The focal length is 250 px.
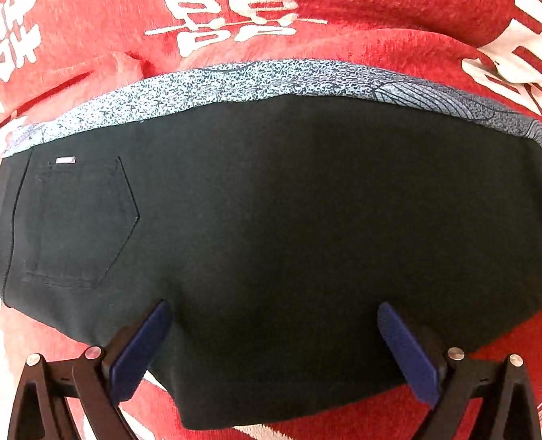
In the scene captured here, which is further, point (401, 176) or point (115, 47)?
point (115, 47)

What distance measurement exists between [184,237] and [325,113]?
0.353 feet

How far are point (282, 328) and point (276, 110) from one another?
0.407 ft

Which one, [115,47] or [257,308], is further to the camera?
[115,47]

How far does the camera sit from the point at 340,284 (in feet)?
0.397

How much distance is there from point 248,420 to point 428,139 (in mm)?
202

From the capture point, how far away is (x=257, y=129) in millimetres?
136

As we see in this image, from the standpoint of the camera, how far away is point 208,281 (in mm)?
125

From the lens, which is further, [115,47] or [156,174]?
[115,47]

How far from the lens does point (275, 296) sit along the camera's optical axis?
4.84 inches

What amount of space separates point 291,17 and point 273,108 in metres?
0.141

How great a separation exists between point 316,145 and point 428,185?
71 millimetres

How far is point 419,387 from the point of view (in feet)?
0.210

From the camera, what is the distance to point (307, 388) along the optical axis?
0.111m

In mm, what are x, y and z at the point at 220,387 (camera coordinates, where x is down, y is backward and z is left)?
(93, -114, 28)

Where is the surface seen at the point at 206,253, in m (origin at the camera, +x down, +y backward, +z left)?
(0.018, -0.125, 0.034)

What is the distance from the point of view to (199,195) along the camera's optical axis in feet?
0.430

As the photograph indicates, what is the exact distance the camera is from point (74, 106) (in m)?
0.192

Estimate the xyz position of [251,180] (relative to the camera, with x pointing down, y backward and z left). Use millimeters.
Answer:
(-21, -130, 10)

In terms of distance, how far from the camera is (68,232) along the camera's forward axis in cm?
13.7

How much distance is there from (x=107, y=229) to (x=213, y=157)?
0.083 meters
